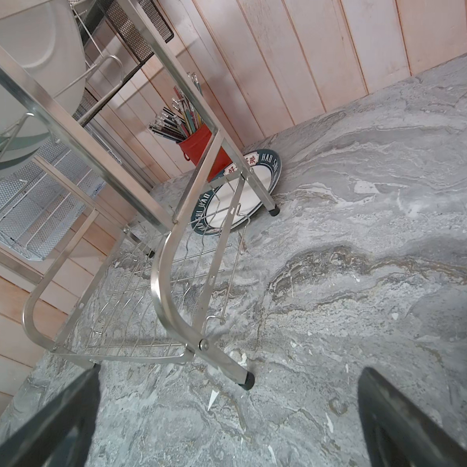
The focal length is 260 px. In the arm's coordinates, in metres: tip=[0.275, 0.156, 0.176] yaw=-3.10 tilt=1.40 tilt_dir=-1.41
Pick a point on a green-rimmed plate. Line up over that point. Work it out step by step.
Green-rimmed plate: at (256, 180)
Where the gripper would land: below the picture
Offset right in the picture: about -0.011 m
Offset up in the picture: about 0.290 m
Picture right, in the arm's axes = (cos(yaw), sin(yaw)) = (cos(-3.10), sin(-3.10)) = (-0.999, -0.042)
Picture up, in the arm's axes = (-sin(yaw), cos(yaw)) = (0.042, -0.999)
Move = offset right * picture right + offset up * picture up = -0.011 * (-0.999, -0.042) + 0.290 * (0.042, -0.999) = (0.023, -0.289) m
Goal = tip + move = (0.275, 0.156) + (0.023, -0.289) = (0.298, -0.133) m
Distance to move = sqrt(0.023^2 + (-0.289)^2) = 0.290 m
Lined up to begin with (within 0.02 m)? 0.290 >= 0.02, so no
